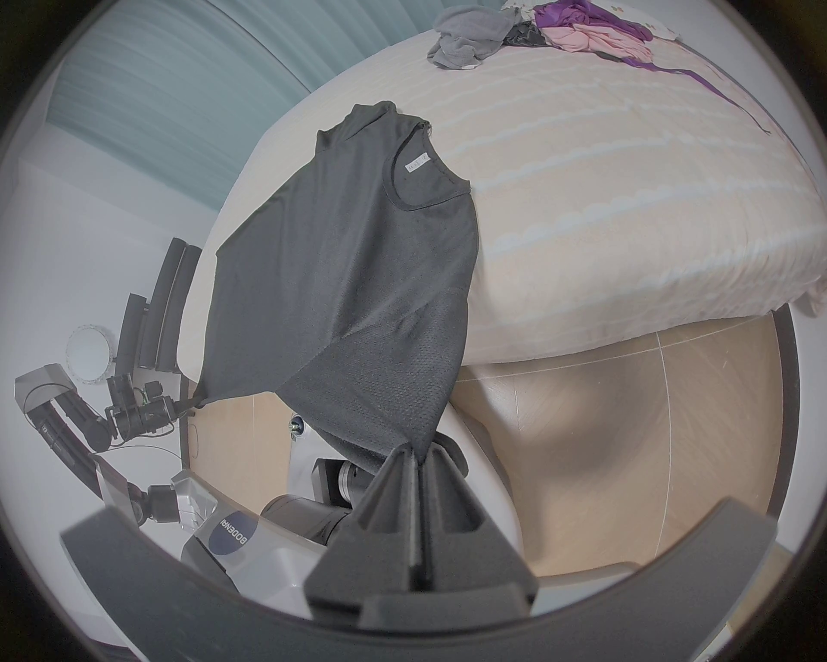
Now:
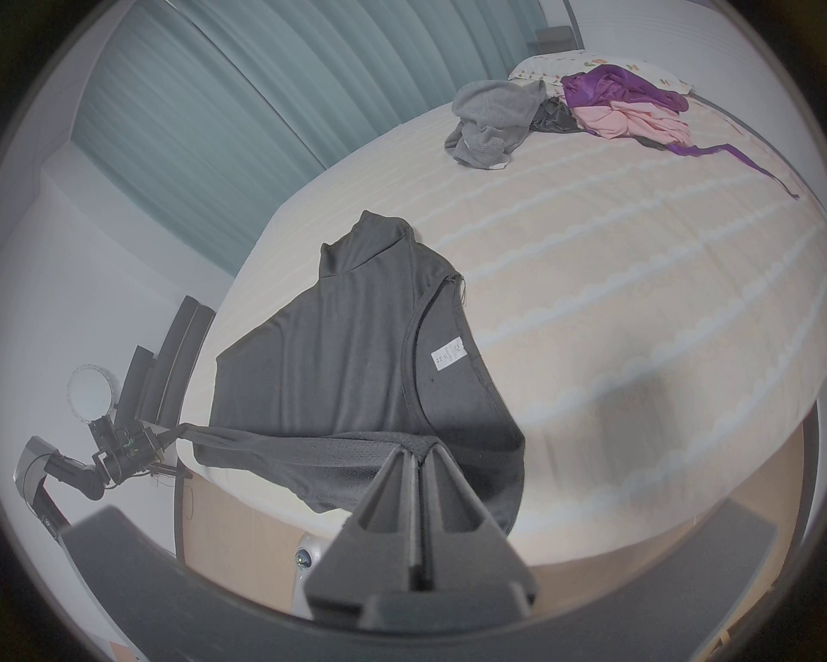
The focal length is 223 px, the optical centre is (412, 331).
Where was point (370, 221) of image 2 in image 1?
[360, 111]
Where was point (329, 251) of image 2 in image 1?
[324, 135]
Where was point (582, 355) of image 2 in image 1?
[513, 151]
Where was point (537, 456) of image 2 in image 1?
[480, 204]
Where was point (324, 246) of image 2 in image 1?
[320, 132]
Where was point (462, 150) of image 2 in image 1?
[440, 56]
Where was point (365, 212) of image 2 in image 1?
[355, 105]
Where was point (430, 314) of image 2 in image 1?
[405, 148]
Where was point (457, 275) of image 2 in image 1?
[426, 122]
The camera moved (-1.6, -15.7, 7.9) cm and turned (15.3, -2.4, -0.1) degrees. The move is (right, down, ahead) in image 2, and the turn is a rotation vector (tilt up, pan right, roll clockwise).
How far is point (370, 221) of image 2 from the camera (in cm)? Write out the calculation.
Match in image 1: (360, 111)
Lens distortion: too large to triangulate
Depth by eye ≈ 38.2 cm
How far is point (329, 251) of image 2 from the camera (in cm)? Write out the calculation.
Match in image 1: (324, 135)
Lens distortion: too large to triangulate
Depth by eye ≈ 39.9 cm
